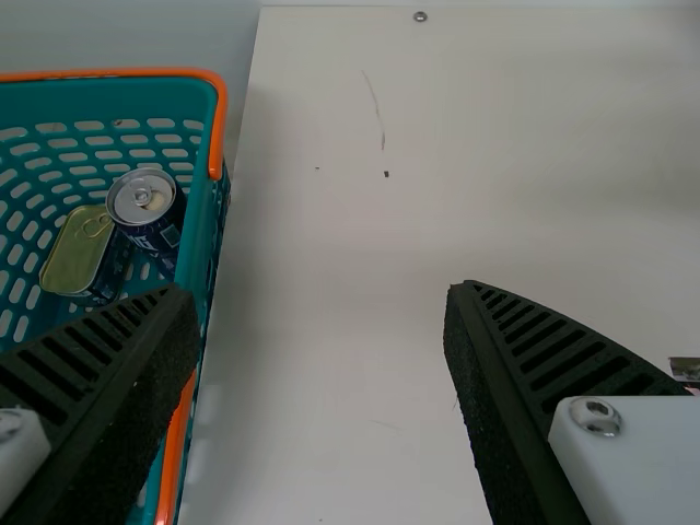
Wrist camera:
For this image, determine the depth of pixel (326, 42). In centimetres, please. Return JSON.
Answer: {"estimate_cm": 43.2}
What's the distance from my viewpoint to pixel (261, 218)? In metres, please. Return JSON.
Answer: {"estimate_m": 0.339}
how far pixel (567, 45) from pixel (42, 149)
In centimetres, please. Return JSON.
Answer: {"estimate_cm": 53.0}
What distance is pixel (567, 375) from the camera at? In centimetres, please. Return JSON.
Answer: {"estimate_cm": 8.0}
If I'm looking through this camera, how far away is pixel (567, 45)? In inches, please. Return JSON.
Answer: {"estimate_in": 16.8}
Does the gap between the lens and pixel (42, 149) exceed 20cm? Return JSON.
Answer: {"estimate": true}
